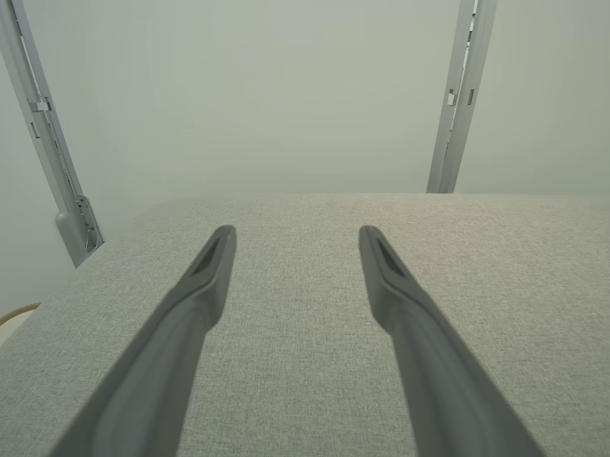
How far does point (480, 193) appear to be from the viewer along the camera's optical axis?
829 mm

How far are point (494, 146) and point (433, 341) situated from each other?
0.851 meters

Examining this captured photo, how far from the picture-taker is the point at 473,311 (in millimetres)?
283

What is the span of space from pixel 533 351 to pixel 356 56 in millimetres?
633

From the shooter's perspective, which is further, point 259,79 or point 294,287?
point 259,79

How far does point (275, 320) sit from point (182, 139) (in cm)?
63.9

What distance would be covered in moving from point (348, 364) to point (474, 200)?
36.2 centimetres

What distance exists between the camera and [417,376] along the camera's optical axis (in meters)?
0.070

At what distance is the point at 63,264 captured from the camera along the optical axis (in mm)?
735

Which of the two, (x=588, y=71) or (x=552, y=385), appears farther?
(x=588, y=71)

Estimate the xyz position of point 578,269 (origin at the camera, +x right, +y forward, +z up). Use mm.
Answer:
(281, 329, -42)

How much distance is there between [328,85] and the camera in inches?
27.40

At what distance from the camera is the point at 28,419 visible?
19.9 centimetres

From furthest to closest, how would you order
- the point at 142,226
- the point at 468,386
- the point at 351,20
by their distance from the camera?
1. the point at 351,20
2. the point at 142,226
3. the point at 468,386

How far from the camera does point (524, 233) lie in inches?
15.36

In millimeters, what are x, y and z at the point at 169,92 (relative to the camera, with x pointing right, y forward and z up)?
(-319, 698, 323)

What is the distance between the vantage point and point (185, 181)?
814 millimetres

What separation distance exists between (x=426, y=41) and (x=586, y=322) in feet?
2.008

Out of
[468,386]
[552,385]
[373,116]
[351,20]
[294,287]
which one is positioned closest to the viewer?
[468,386]

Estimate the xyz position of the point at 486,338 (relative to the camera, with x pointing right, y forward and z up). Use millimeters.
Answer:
(146, 259, -89)

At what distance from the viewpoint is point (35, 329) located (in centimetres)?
27.5

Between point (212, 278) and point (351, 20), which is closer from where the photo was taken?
point (212, 278)

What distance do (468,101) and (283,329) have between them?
0.707m
